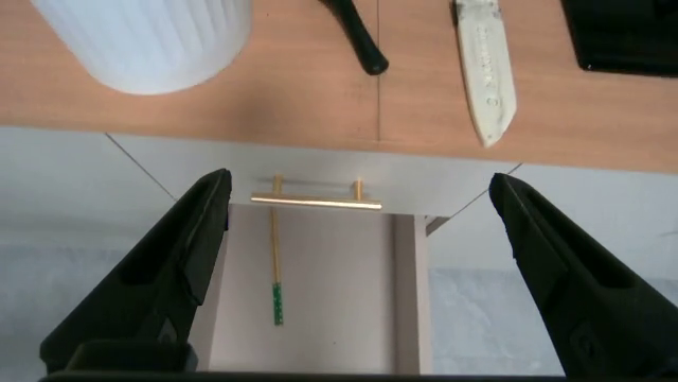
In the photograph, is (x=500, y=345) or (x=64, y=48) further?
(x=500, y=345)

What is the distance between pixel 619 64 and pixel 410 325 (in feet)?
1.44

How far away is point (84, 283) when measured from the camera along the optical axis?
3.160ft

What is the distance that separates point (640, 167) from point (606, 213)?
0.15 meters

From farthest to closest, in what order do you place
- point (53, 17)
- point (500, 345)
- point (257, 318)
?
point (500, 345) > point (257, 318) > point (53, 17)

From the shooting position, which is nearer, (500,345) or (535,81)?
(535,81)

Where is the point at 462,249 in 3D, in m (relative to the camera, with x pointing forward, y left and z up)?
(0.738, -0.265, -0.128)

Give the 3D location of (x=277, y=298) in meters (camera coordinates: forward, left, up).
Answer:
(0.637, 0.112, -0.200)

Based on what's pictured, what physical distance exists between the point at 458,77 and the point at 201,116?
238mm

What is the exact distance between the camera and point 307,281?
65.4 centimetres

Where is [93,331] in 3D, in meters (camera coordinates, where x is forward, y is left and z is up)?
(0.064, 0.045, -0.026)

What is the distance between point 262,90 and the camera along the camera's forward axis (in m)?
0.31

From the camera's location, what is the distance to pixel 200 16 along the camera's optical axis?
0.25 meters

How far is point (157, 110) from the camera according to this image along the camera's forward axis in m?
0.29

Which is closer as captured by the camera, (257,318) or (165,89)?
(165,89)

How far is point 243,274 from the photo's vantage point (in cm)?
64.5

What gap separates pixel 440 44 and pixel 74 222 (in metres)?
0.64

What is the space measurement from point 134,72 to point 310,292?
492 millimetres

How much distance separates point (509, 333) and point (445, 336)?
0.627ft

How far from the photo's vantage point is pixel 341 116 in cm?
30.5

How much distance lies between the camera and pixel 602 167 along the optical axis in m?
0.32

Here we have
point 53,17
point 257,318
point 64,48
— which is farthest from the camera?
point 257,318

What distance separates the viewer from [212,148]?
1.050 ft
